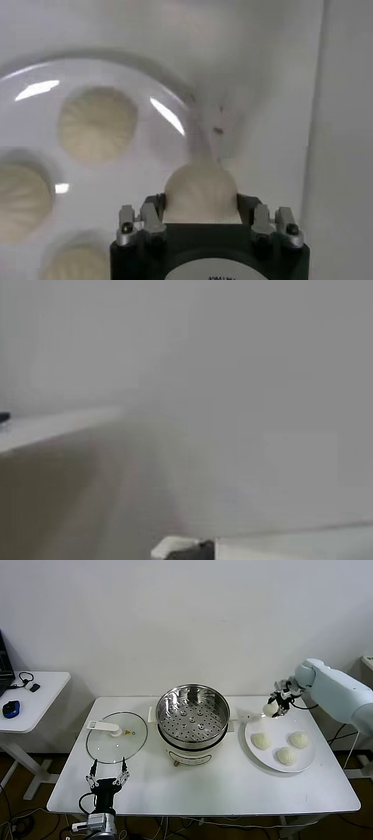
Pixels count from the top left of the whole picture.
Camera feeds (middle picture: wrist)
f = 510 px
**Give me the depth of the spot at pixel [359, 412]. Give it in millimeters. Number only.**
654

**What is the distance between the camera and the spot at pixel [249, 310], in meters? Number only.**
0.684

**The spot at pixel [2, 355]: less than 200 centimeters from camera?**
yes

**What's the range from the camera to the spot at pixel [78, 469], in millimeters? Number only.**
818

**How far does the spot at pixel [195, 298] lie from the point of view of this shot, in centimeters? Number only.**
70.8

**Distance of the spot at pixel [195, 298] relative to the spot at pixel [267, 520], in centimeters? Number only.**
32.7

